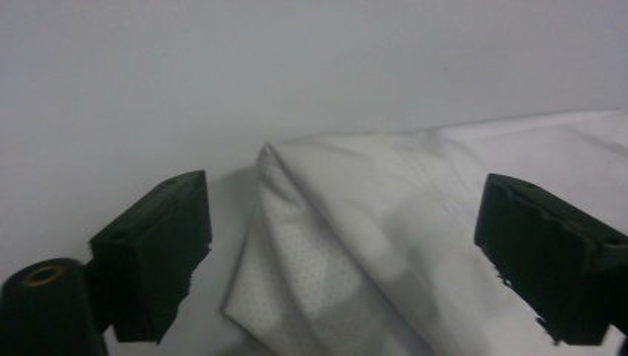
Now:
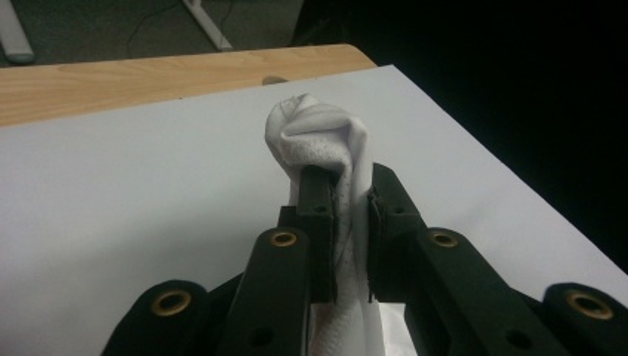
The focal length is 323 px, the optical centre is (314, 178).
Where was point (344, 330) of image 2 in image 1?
moved
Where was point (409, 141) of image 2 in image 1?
[563, 20]
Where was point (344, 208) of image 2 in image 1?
moved
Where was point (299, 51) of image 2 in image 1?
out of view
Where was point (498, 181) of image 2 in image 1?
out of view
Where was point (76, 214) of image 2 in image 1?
out of view
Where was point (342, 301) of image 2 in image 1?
moved
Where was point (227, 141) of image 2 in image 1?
[254, 18]
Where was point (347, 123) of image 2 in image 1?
moved
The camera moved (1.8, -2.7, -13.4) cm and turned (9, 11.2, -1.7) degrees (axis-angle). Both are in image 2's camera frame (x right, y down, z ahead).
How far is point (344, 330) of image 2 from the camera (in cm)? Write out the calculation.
In image 1: it moved, so can't triangulate
Depth by eye ≈ 9.1 cm
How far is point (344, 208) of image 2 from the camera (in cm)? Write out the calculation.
In image 1: it moved, so can't triangulate
Depth by eye ≈ 9.4 cm
